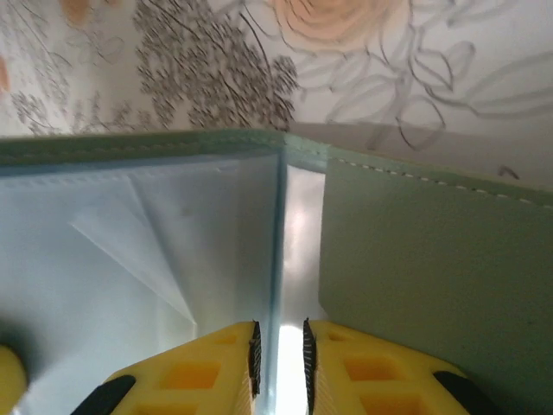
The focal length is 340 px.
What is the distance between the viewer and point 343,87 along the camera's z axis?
0.076 m

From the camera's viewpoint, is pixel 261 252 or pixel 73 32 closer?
pixel 261 252

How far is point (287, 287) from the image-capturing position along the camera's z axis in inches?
3.93

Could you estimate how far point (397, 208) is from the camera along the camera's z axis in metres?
0.070

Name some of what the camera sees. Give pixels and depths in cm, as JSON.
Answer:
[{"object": "card holder", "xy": [415, 251], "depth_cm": 6.9}]

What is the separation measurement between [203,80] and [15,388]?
9.2 cm

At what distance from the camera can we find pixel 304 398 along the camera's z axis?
4.15 inches

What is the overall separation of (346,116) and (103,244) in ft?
0.202

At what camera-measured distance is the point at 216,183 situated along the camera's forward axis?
0.086 meters

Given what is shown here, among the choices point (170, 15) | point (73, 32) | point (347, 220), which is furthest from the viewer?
point (73, 32)

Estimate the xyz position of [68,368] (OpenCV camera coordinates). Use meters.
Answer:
(-0.048, 0.037, 0.077)

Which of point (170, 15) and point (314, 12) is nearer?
point (314, 12)

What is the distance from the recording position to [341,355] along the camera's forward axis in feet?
0.229

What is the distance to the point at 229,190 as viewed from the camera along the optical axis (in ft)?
0.289

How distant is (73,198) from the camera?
0.069 metres

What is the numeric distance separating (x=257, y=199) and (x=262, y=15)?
4.8 centimetres

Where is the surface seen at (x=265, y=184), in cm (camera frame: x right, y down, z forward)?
(-0.4, -0.6, 9.1)

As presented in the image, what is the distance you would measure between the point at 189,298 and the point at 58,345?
3.2 cm
